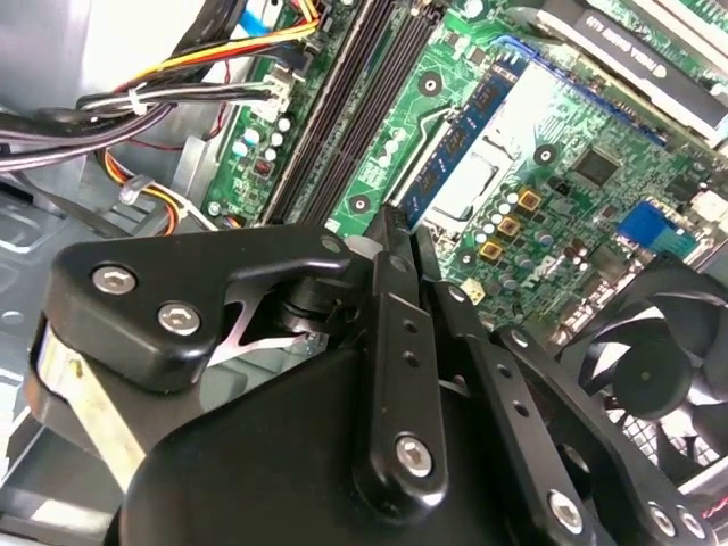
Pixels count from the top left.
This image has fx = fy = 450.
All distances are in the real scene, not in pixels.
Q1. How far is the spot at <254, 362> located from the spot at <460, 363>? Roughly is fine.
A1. 27 centimeters

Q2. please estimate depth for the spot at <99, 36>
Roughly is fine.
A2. 24 centimeters

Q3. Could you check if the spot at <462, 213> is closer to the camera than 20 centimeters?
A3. Nope

